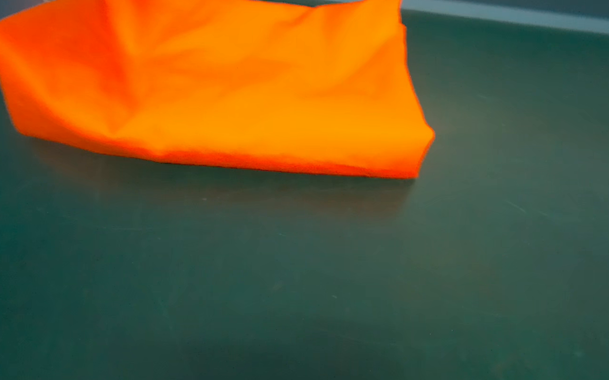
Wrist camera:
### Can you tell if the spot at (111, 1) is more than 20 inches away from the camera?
no

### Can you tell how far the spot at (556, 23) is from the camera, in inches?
Looks like 13.9 inches.

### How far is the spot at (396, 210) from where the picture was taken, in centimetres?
Somewhere near 19.6 centimetres.

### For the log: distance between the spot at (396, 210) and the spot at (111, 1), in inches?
It comes to 9.7 inches.

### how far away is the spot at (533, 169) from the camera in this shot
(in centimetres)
Approximately 22.1 centimetres.

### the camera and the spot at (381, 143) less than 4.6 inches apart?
no

